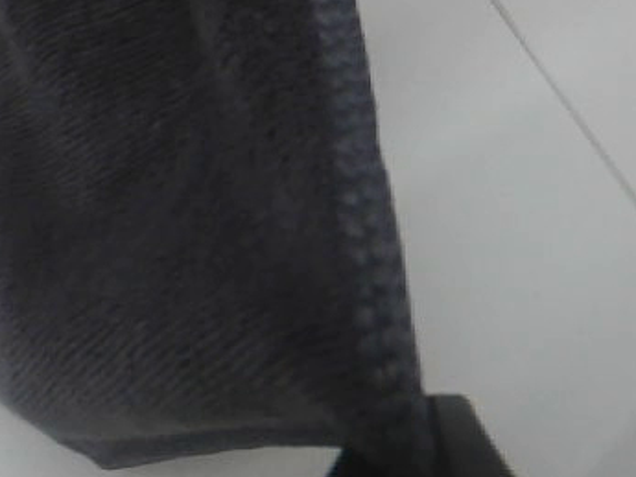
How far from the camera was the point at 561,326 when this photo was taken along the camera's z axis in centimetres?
43.2

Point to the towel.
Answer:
[100, 148]

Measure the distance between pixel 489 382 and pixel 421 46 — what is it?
0.539 ft

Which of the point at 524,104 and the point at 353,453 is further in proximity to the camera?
the point at 524,104

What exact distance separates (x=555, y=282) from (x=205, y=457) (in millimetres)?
187

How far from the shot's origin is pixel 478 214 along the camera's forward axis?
0.43m

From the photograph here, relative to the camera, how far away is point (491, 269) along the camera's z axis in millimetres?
426

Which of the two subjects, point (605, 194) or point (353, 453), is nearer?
point (353, 453)

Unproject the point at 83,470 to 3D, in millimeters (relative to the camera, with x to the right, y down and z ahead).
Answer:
(-82, 82, 341)

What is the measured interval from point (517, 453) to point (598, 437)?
1.82 inches

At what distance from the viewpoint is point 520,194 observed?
0.44m

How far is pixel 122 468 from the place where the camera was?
0.35 meters

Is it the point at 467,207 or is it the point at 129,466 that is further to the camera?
the point at 467,207

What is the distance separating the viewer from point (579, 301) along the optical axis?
1.442 ft

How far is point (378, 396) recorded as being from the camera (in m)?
0.10

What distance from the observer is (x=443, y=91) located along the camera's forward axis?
44.3cm

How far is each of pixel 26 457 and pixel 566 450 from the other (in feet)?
0.75

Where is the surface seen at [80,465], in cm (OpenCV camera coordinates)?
(-8.4, 8.0, 34.1)
